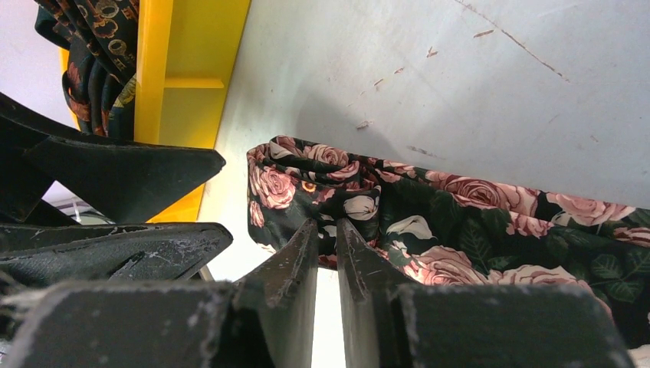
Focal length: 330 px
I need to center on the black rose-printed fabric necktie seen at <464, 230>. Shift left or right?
right

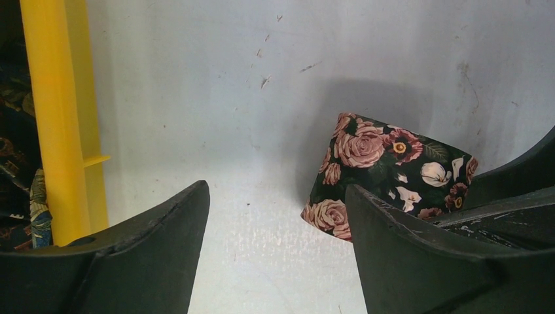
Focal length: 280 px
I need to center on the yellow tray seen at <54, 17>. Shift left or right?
left

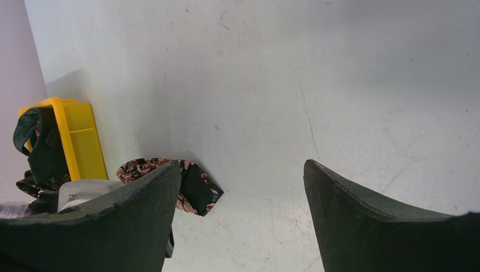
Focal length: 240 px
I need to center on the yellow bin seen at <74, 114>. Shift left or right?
left

